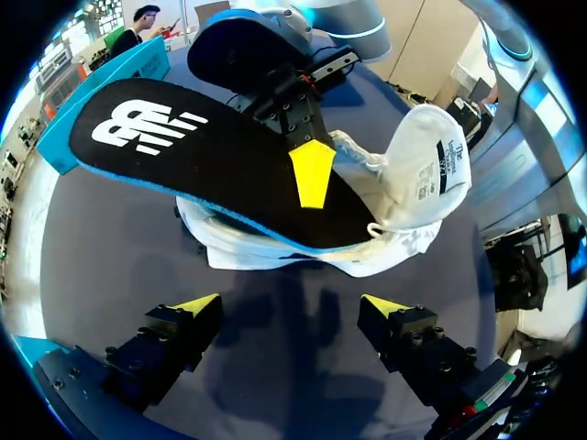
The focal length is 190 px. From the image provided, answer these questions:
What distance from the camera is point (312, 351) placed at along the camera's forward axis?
17.0 centimetres

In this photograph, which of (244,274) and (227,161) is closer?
(227,161)

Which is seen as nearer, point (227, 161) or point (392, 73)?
point (227, 161)

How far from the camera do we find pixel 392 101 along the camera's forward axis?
364 mm

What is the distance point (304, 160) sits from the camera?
0.352ft

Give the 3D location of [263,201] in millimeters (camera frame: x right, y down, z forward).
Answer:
(-14, -11, 93)

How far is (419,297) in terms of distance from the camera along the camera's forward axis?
199 millimetres

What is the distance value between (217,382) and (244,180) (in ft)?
0.679

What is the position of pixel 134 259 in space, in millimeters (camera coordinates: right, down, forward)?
(-198, 45, 181)

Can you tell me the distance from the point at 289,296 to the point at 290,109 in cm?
17.0

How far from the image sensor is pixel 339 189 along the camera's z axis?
0.141 m

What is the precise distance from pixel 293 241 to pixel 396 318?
0.062m

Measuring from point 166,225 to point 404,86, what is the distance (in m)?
2.767

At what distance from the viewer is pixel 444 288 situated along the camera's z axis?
0.205 metres

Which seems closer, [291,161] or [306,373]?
[291,161]

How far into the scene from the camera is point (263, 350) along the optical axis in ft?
0.544

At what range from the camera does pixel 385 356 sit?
6.6cm

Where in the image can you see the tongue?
(426, 165)
